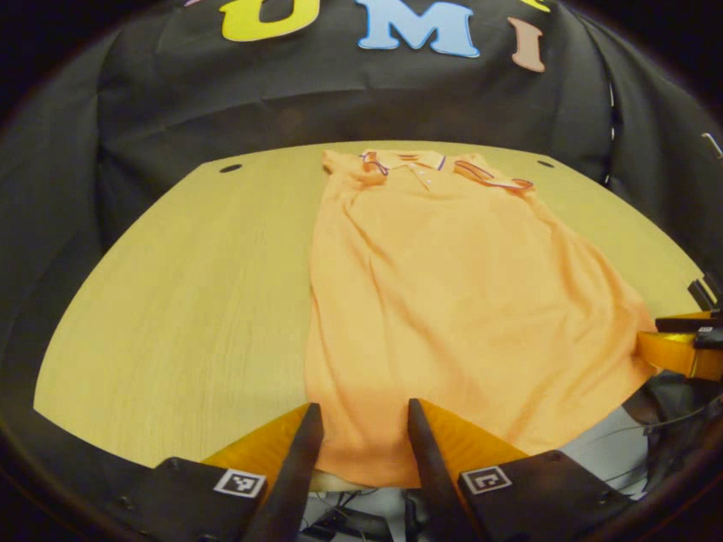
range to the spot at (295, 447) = 3.6 inches
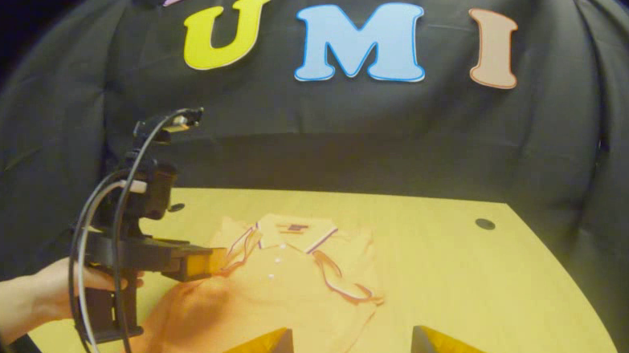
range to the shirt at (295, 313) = 12.1 inches
